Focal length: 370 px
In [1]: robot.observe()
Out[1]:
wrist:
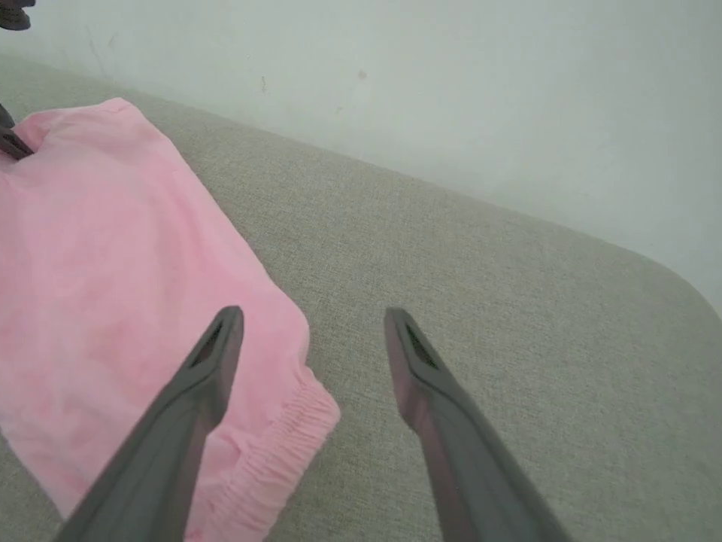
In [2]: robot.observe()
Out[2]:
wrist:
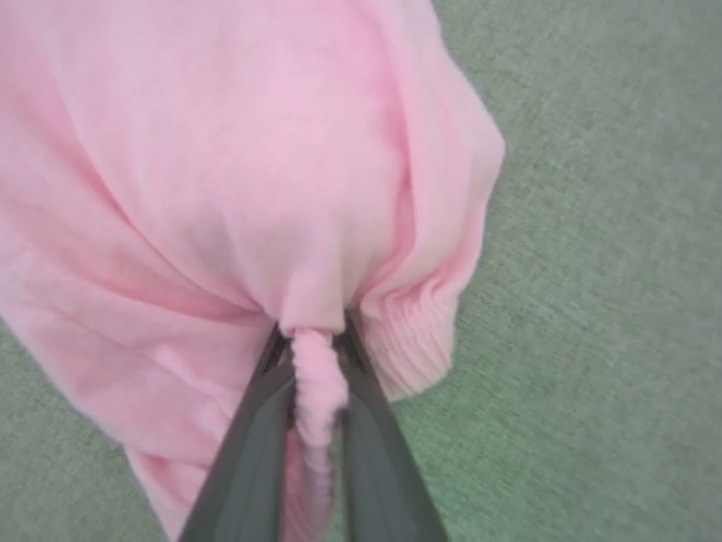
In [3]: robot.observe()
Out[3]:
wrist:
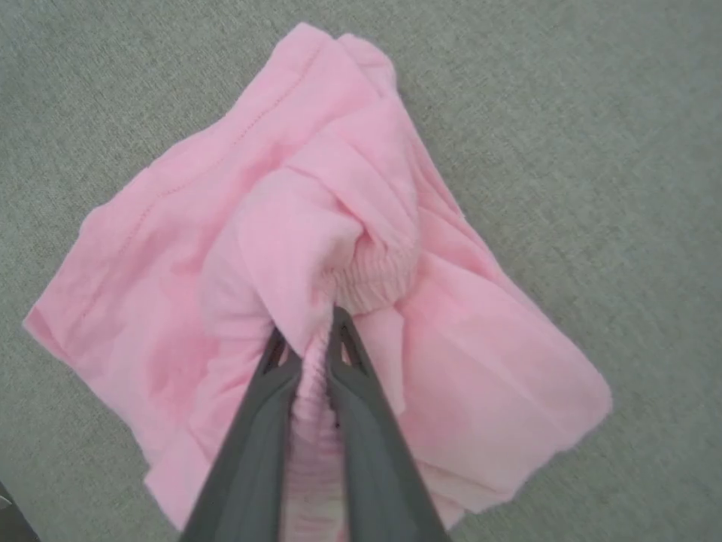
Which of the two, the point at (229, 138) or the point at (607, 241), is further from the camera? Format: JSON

{"answer": "point at (607, 241)"}

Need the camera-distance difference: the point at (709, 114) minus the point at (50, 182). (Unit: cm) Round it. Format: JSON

{"answer_cm": 3}

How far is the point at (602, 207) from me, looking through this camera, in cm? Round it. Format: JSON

{"answer_cm": 16}

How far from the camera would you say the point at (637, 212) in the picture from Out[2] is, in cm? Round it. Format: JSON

{"answer_cm": 12}

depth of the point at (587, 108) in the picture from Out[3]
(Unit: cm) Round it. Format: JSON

{"answer_cm": 17}

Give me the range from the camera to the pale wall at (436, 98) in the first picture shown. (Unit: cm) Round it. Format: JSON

{"answer_cm": 46}

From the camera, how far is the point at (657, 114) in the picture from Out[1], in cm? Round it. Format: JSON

{"answer_cm": 42}

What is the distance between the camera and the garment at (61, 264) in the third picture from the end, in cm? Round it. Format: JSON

{"answer_cm": 17}

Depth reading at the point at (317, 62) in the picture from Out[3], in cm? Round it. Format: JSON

{"answer_cm": 13}

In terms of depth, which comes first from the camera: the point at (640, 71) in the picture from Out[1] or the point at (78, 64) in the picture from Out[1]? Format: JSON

{"answer": "point at (640, 71) in the picture from Out[1]"}

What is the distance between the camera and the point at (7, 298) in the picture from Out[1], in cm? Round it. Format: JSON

{"answer_cm": 16}

